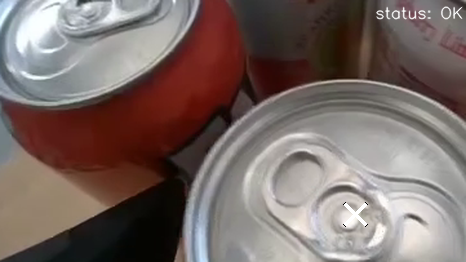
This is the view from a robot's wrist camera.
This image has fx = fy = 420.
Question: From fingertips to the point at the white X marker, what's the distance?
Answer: ~42 millimetres

